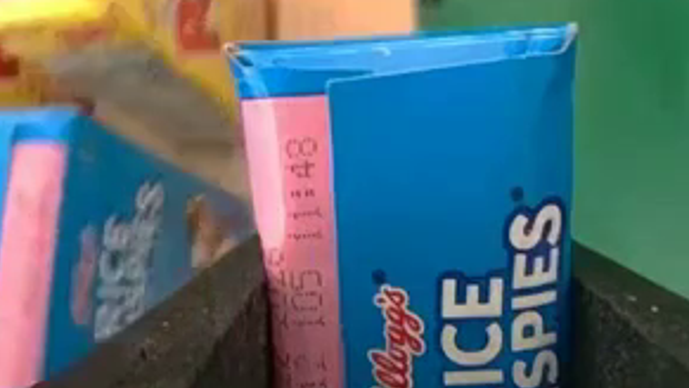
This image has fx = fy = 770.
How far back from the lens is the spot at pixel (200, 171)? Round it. ~30 cm
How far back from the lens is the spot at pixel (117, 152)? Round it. ~20 cm
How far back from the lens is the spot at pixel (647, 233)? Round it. ~40 cm
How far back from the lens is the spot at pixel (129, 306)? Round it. ~20 cm
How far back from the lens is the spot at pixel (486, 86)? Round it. ~8 cm
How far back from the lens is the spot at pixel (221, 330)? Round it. ~8 cm
